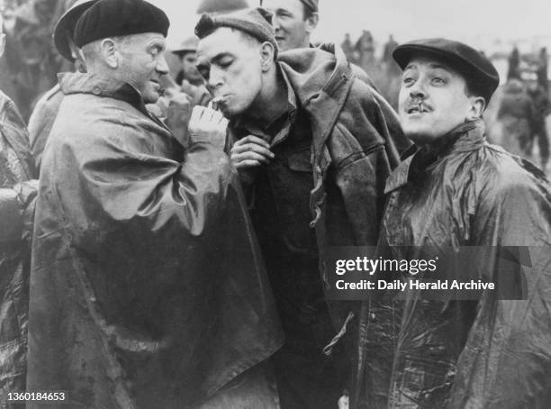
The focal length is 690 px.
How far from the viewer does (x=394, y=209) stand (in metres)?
2.58

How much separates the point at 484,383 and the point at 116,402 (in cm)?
128

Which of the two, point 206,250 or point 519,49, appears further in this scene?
point 519,49

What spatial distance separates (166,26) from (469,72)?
1243 millimetres

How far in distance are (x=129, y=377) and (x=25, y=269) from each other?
2.57 feet

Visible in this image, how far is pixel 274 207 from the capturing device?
3.10m

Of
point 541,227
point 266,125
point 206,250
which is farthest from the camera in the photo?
point 266,125

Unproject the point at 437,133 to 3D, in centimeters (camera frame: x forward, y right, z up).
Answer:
(244, 58, 25)

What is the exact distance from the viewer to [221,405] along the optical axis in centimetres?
259

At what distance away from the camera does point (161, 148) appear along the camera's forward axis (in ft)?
8.52

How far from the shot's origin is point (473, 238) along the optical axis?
2.22 m

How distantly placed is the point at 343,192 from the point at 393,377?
33.8 inches

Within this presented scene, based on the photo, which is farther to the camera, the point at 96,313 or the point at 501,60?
the point at 501,60

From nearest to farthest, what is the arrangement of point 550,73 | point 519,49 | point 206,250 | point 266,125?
point 206,250
point 266,125
point 519,49
point 550,73

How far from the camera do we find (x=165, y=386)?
250cm

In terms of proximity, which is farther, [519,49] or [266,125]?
[519,49]

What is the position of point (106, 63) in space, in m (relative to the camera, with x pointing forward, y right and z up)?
(2.72, -0.67, 0.56)

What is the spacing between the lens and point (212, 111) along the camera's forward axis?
2.74 m

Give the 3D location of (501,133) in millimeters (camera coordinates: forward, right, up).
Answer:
(5883, 1940, 606)

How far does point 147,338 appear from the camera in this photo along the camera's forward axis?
97.5 inches

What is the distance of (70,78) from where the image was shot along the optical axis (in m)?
2.70

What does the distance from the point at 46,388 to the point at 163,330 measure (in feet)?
1.58

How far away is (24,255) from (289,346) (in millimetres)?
1246
